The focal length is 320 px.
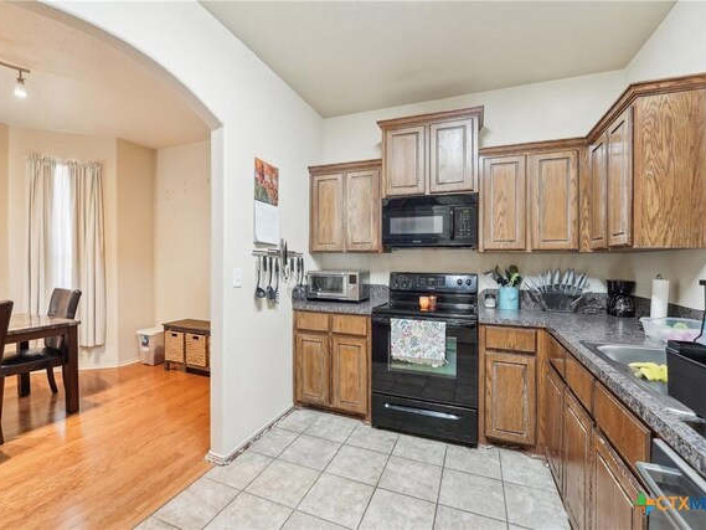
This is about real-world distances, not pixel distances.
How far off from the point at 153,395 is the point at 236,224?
2129 millimetres

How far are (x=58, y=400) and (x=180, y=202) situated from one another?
8.11ft

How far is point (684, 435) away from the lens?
31.0 inches

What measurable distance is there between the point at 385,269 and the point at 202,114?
1980 mm

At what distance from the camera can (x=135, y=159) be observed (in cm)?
406

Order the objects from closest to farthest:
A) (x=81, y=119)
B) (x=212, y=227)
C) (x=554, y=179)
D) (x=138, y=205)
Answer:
(x=212, y=227) < (x=554, y=179) < (x=81, y=119) < (x=138, y=205)

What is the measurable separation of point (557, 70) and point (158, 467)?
4009mm

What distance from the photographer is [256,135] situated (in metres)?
2.32

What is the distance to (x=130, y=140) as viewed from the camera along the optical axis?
3.94 metres

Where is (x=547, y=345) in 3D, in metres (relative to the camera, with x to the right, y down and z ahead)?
(1.21, 0.50, 2.07)

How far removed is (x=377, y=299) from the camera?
122 inches

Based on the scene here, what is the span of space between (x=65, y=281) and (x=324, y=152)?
3.38m

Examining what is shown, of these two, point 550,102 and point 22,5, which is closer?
point 22,5

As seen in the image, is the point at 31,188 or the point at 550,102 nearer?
the point at 550,102

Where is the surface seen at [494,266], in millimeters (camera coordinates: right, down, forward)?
(1220, 10, 2857)

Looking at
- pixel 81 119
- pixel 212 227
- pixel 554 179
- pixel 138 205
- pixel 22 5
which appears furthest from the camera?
pixel 138 205

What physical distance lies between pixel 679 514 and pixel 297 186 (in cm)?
277

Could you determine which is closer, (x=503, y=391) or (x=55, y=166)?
(x=503, y=391)

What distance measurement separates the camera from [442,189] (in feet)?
8.45

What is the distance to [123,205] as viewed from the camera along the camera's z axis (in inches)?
155

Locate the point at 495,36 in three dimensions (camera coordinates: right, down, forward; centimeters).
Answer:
(95, -152, 220)

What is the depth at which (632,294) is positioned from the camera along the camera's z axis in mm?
2349

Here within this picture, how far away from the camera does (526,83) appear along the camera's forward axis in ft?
9.14
